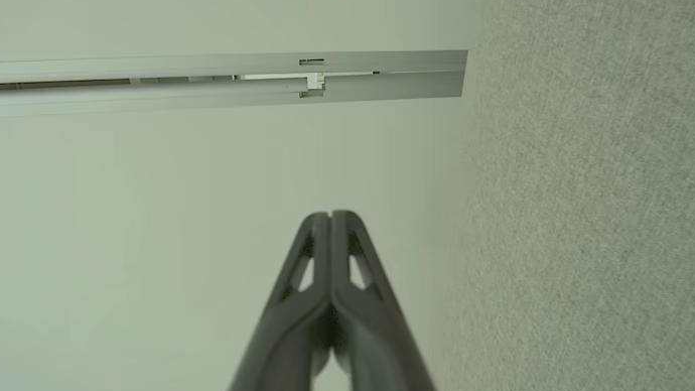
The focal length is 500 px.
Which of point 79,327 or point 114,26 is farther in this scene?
point 79,327

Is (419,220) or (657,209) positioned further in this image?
(419,220)

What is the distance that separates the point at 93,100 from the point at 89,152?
0.10m

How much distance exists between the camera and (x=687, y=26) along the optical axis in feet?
0.55

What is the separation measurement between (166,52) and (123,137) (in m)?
0.17

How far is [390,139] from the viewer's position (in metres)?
0.80

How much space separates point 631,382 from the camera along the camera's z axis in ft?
0.67

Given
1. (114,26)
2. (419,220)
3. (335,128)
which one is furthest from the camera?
(419,220)

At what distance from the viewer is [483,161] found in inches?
14.01

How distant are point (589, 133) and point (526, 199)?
70 mm

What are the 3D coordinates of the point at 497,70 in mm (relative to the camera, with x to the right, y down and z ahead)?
(97, -81, 328)

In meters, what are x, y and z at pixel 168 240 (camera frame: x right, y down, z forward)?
(-0.322, 0.082, 0.880)

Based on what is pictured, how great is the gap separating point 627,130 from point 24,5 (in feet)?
2.40

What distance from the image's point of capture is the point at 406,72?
2.408 ft

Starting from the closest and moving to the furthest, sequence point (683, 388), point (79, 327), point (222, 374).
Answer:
point (683, 388)
point (79, 327)
point (222, 374)

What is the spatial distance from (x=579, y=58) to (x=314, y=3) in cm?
49.8

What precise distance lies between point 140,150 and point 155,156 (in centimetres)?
2.5

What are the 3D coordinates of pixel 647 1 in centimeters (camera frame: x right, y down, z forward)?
(11.0, -7.2, 18.7)

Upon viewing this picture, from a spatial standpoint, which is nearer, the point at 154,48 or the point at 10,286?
the point at 154,48

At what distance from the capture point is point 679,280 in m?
0.18

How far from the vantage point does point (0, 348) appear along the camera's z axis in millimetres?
1011

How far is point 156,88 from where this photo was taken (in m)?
0.71

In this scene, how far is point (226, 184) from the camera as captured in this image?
824 mm
